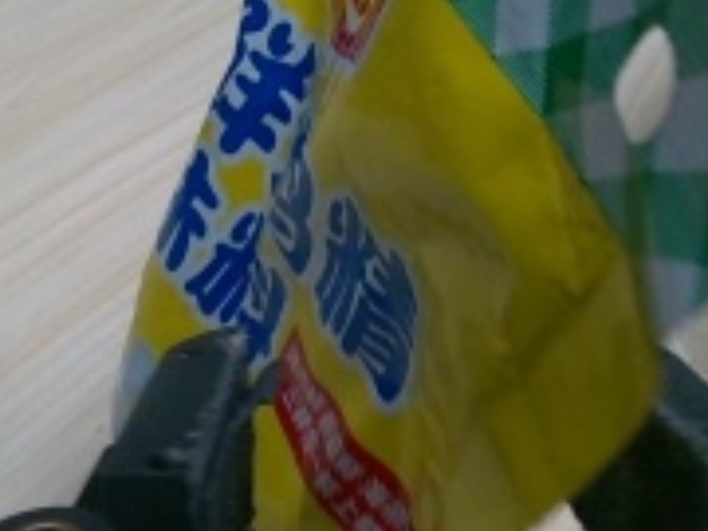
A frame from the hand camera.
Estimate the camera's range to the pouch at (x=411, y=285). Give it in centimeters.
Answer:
Estimated at 8.6 cm.
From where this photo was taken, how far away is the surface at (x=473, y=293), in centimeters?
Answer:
It's roughly 7.7 cm from the lens.
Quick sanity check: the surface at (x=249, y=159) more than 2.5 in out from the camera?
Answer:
yep
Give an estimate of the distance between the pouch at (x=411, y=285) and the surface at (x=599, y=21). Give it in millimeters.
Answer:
Around 31 mm.
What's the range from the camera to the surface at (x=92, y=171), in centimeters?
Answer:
It's 33.1 cm away.
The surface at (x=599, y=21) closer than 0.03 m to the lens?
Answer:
nope
